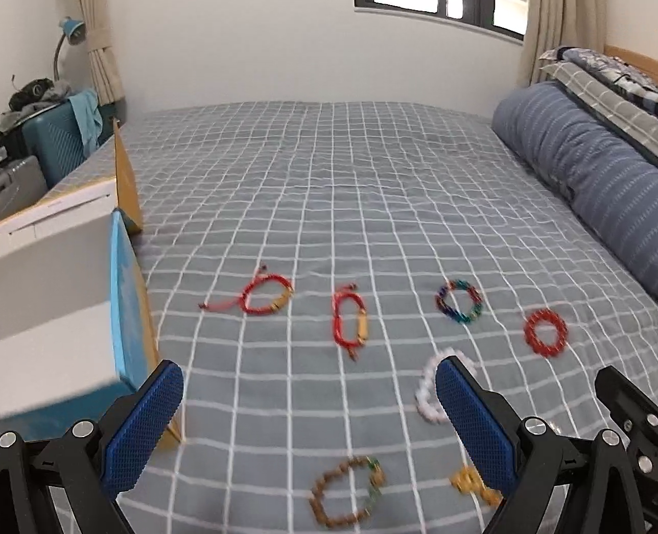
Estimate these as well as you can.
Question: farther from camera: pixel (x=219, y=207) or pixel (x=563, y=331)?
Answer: pixel (x=219, y=207)

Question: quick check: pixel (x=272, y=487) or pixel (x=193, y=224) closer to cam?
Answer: pixel (x=272, y=487)

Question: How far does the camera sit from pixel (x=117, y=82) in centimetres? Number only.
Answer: 87.9

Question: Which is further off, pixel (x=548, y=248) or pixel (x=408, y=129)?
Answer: pixel (x=408, y=129)

